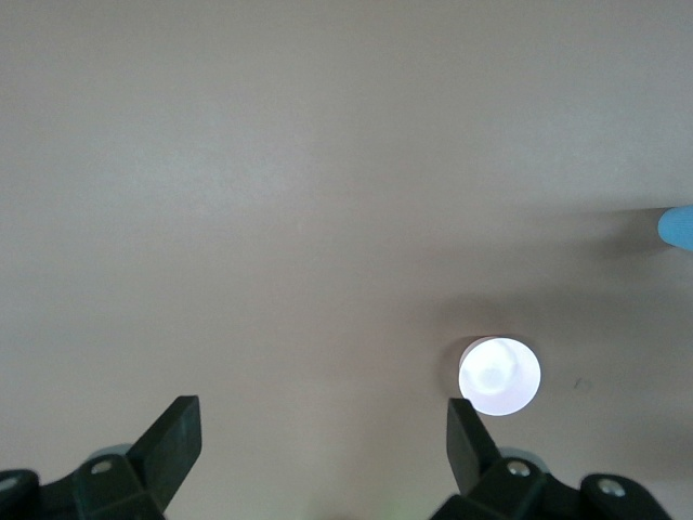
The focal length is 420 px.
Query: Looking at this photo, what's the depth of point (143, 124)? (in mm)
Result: 604mm
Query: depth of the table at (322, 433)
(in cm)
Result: 67.1cm
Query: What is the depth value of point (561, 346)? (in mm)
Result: 644mm
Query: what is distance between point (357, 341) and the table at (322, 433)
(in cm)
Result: 16.4cm
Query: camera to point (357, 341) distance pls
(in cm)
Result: 64.8cm
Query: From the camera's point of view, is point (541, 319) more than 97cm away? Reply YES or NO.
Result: NO
